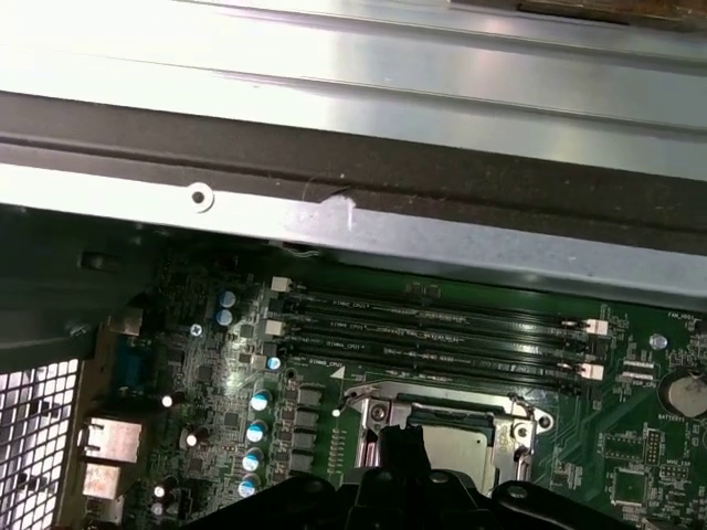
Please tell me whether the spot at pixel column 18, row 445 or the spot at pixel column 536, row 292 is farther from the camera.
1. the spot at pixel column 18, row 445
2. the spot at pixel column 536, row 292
2.
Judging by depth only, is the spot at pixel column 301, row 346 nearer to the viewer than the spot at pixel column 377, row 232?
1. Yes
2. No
2.
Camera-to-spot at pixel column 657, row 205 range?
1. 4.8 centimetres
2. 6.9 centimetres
2.
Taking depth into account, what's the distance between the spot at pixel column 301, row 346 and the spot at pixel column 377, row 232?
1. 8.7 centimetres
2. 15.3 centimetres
2.
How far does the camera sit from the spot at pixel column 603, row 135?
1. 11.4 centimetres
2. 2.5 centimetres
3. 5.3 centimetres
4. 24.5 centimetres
4.
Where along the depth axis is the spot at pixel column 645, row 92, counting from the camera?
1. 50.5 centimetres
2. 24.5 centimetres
2.
